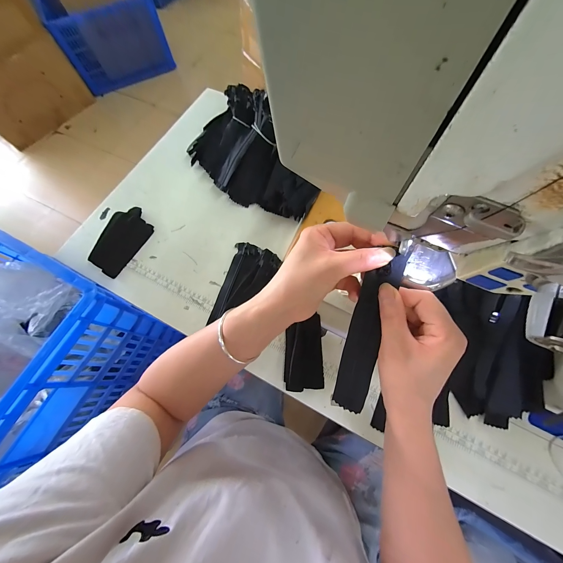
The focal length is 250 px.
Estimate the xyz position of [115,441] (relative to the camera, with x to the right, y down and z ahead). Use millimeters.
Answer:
(-157, 151, 232)

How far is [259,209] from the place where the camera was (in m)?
0.506

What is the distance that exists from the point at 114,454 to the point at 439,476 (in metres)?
0.308

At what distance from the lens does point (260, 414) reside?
53.9 cm

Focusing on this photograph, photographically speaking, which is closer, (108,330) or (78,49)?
(108,330)

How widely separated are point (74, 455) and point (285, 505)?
210 mm

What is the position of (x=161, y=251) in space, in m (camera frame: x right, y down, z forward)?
(-0.239, -0.059, 0.489)

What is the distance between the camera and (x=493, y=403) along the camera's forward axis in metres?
0.325

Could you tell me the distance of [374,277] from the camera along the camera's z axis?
23.7cm

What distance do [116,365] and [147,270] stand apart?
0.850ft

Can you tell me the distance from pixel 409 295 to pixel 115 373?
0.633 m

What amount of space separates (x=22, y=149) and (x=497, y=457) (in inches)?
111.90

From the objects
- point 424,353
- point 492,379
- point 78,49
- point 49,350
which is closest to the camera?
point 424,353

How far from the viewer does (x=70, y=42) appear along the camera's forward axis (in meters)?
1.596

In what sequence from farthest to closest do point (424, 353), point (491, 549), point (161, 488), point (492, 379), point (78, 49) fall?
1. point (78, 49)
2. point (491, 549)
3. point (492, 379)
4. point (161, 488)
5. point (424, 353)

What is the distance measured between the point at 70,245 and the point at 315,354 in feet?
1.765

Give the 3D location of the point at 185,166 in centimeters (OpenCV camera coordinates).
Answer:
(-21.7, -26.0, 55.7)

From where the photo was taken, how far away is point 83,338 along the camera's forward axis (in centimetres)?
55.0

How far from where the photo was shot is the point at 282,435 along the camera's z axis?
500 mm

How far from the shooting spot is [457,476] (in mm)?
332

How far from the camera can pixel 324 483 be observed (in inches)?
16.31

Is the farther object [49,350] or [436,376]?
[49,350]

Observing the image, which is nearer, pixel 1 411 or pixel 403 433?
pixel 403 433
